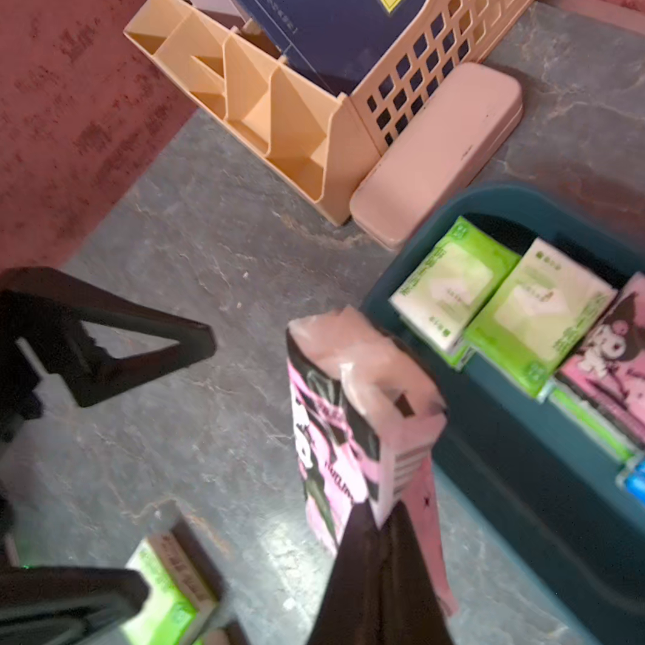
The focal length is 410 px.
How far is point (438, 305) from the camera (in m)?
0.261
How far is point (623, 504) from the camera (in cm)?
24.2
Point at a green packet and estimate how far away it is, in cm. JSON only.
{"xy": [550, 300], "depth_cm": 23.8}
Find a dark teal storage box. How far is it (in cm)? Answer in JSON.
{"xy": [644, 596], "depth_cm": 22.6}
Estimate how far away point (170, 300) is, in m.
0.431
